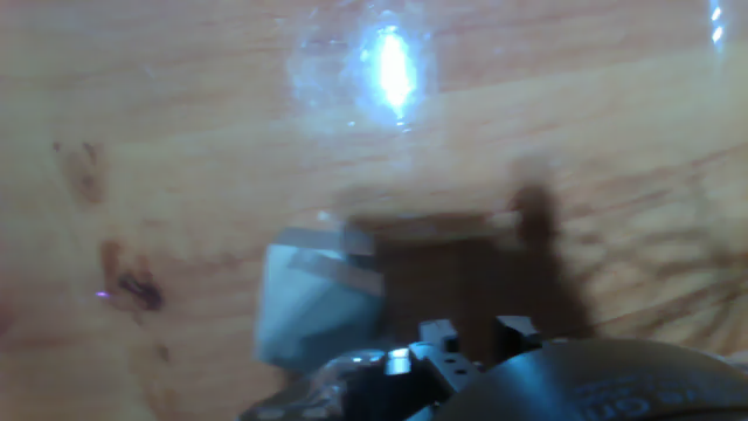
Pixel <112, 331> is 0.0 inches above the table.
